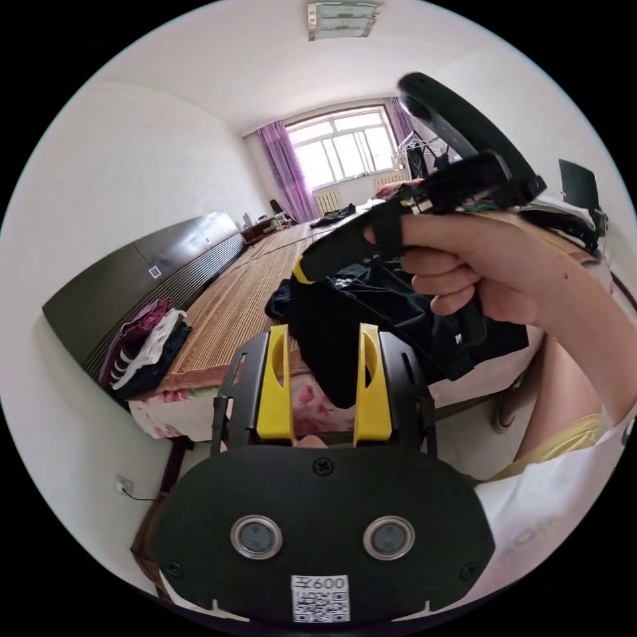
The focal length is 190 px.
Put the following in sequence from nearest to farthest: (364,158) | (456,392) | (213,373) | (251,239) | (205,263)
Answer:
1. (456,392)
2. (213,373)
3. (205,263)
4. (251,239)
5. (364,158)

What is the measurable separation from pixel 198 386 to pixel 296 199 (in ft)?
17.944

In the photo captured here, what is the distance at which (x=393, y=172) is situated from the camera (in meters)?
3.900

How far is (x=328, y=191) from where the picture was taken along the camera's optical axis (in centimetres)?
448.7

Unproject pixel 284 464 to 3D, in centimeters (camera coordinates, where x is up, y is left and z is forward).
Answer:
(-4.2, 1.1, 4.6)

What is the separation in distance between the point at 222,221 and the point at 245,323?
2.314 metres

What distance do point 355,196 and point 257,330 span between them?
5.434m

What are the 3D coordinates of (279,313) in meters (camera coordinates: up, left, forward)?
(0.035, 0.132, 0.569)

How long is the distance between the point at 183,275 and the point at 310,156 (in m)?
5.068

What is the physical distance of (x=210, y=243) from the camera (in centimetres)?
179.5

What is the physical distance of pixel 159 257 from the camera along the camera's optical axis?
109.5 cm

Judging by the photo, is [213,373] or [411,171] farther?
[411,171]

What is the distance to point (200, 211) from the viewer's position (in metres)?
1.771

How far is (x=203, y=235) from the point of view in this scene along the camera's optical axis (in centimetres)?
169.4

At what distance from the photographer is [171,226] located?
1.263 m

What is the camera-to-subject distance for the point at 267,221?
270.4cm

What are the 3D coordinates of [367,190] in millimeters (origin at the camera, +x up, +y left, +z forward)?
(3752, -1294, 4332)

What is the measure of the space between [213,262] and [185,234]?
0.445 m

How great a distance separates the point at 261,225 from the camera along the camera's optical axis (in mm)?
2709

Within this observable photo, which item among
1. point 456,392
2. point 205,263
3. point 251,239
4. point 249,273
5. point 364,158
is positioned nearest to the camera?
point 456,392

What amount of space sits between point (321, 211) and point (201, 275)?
436.5 cm

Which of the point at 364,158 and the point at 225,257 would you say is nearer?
the point at 225,257

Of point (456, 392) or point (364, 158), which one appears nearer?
point (456, 392)
